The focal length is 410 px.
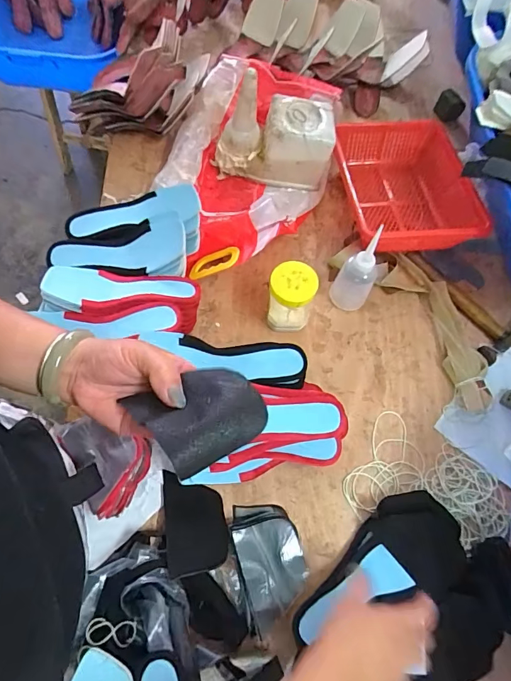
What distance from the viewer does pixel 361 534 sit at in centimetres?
56.5

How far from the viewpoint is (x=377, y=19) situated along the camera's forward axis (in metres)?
0.88

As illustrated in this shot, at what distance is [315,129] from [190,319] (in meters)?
0.42

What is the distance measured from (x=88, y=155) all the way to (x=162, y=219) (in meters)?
1.34

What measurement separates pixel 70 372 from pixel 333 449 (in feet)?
1.30

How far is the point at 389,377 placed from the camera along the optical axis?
2.217 ft

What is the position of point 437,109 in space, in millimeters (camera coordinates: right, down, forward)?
(435, -553, 969)

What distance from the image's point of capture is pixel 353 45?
0.92 m

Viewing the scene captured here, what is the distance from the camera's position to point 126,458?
54.1 cm

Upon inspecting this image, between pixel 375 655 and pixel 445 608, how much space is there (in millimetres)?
192

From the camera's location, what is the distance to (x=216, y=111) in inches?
30.78

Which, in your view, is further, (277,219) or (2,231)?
(2,231)

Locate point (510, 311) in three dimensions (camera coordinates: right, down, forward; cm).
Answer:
(46.9, -5.3, 74.4)

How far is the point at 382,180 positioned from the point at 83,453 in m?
0.77

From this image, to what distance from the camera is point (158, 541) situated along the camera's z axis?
1.770ft

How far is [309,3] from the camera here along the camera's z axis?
32.30 inches

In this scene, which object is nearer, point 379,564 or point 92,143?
point 379,564

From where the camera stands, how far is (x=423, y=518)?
0.55 metres

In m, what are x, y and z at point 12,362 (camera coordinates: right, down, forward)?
(-0.200, 0.018, 0.335)

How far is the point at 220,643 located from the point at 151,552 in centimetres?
13.6

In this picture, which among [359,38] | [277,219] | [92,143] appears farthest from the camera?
[92,143]

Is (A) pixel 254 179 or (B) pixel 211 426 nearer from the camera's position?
(B) pixel 211 426

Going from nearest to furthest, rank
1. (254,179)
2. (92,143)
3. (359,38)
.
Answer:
(254,179) < (359,38) < (92,143)
